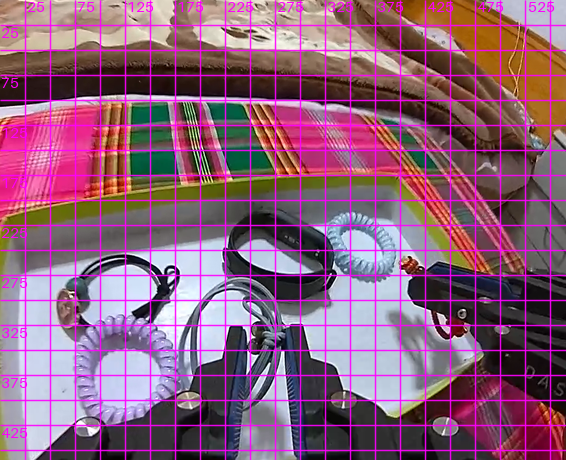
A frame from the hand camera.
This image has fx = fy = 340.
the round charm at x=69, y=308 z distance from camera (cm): 14
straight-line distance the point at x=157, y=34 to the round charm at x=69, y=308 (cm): 67
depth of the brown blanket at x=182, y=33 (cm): 63
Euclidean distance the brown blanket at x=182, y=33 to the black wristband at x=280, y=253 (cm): 66
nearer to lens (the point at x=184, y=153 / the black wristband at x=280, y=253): black wristband at x=280, y=253
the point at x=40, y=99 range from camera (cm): 33
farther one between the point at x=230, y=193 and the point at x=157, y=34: point at x=157, y=34
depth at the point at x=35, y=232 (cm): 15
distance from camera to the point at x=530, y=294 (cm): 15
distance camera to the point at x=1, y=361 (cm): 10
